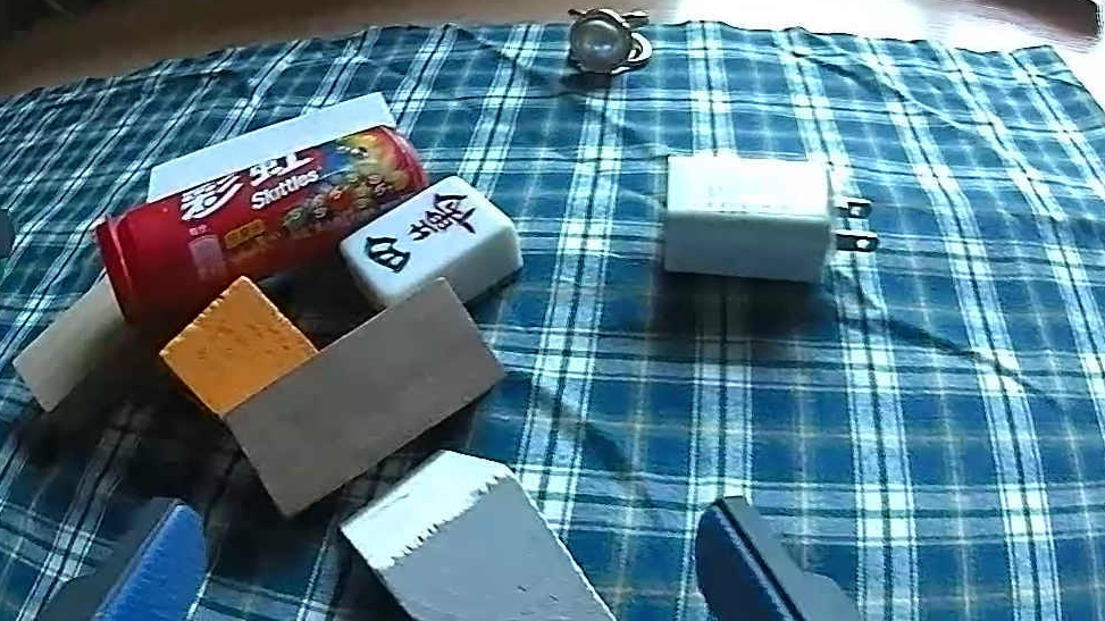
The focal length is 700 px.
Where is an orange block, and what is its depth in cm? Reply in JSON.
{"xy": [237, 345], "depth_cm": 16.2}
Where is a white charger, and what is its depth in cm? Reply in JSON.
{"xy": [736, 217], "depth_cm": 16.1}
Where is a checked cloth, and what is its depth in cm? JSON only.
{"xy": [1007, 427], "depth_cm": 12.8}
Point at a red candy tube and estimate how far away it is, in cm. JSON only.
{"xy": [269, 217], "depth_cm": 17.5}
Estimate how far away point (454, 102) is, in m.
0.258
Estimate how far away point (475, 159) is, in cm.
23.1
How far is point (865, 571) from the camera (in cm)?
11.8
